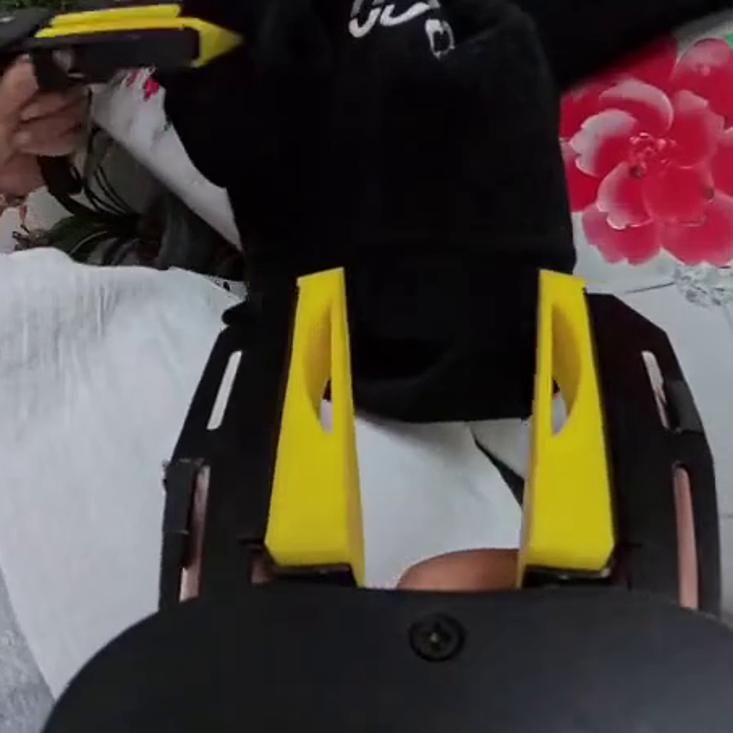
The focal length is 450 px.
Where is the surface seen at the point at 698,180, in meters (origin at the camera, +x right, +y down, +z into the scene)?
(0.172, -0.091, 0.181)

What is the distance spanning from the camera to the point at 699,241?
18.4cm

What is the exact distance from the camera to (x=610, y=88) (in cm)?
20.7

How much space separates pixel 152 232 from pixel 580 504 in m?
1.672

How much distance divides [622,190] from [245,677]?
0.260 m

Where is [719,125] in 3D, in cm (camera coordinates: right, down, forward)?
(18.4, -12.0, 16.8)

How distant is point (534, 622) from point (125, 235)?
5.650 feet

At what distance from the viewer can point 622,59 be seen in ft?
0.655

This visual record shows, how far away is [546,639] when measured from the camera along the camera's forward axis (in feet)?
0.156

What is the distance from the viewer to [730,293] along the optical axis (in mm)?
175

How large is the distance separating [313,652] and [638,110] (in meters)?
0.279

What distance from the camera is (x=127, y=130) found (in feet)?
2.632

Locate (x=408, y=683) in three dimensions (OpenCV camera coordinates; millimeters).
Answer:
(4, 37, 47)

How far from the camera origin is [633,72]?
196 mm

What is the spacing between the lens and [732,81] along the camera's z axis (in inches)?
6.22

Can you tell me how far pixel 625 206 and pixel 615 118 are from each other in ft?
0.180

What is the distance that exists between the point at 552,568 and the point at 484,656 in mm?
20

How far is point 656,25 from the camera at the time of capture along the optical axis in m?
0.169
